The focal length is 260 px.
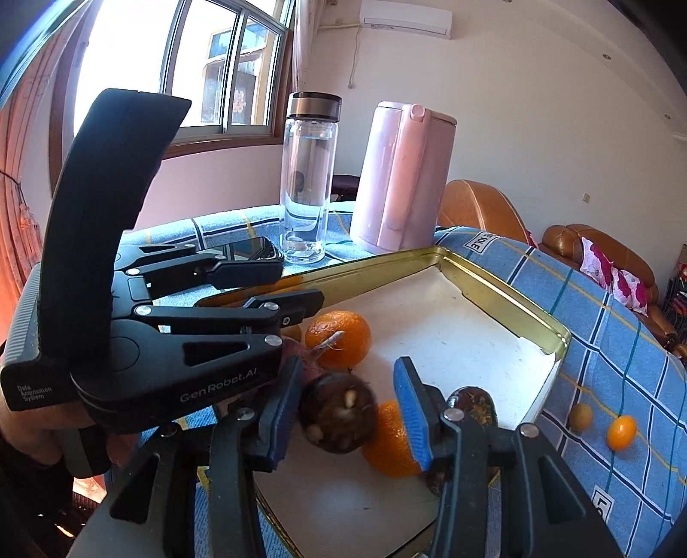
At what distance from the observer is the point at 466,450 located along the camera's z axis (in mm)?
57

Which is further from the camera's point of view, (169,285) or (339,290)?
(339,290)

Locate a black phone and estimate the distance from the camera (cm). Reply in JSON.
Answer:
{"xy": [247, 251], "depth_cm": 32.8}

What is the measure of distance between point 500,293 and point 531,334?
59mm

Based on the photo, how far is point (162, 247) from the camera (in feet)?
0.471

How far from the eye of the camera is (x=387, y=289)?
0.284 meters

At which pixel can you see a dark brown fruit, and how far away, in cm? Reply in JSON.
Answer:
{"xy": [337, 414], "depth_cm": 9.3}

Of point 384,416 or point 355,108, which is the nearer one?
point 384,416

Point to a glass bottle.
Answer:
(307, 180)

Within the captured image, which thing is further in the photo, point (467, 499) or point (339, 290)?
point (339, 290)

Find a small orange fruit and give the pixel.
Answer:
[621,432]

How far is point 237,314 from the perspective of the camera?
10.8 cm

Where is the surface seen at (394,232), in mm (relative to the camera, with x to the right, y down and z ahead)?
(68, -89, 359)

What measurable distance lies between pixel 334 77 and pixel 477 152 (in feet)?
4.835

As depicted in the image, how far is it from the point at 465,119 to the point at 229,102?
1.895 meters

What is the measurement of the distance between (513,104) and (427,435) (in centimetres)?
272.1

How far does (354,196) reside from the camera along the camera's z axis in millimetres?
1830

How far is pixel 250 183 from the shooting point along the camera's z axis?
152.8 centimetres

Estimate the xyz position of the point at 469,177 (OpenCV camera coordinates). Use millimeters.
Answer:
(1121, -1079, 2036)

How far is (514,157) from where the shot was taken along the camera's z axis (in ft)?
5.906

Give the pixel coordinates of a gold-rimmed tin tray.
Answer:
(494, 275)

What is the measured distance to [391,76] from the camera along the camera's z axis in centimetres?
170.3

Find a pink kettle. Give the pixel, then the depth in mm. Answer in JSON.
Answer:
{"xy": [402, 180], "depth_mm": 275}
